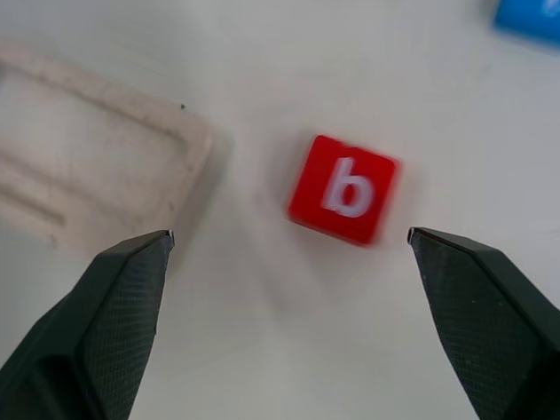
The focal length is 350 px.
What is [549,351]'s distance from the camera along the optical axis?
0.06m

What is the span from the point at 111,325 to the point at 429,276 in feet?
0.26

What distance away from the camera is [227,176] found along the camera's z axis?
0.15 meters

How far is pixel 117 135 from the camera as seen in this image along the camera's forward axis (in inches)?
5.83

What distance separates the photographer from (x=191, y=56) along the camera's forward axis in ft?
0.50

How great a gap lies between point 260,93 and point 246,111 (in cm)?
1.0

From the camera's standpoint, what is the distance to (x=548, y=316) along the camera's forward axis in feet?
0.20

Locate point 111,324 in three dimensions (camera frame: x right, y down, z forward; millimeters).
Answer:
(-31, 21, 64)

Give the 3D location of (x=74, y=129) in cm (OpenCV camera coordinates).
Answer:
(-8.9, -3.5, 15.0)

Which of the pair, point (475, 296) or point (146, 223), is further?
point (146, 223)

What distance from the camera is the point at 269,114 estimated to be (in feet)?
0.49

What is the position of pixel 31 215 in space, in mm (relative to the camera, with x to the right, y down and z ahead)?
(-104, 2, 144)

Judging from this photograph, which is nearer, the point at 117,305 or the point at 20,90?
the point at 117,305

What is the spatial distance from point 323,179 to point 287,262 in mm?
37

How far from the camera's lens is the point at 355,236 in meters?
0.12

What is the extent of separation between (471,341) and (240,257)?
89 mm

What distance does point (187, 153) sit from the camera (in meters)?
0.14

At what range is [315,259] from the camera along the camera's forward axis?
14.0cm

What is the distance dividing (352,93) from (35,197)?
0.14 metres

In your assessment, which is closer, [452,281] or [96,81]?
[452,281]
